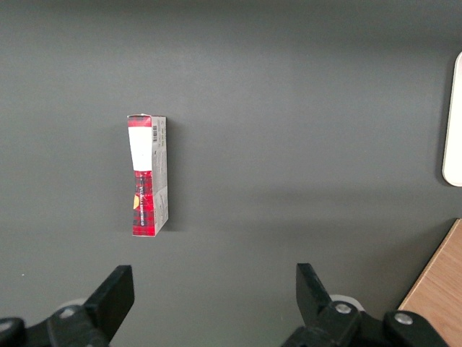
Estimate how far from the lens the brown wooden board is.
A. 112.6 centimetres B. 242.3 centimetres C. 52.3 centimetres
C

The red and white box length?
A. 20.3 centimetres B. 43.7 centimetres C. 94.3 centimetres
A

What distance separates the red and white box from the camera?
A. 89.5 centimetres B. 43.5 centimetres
B

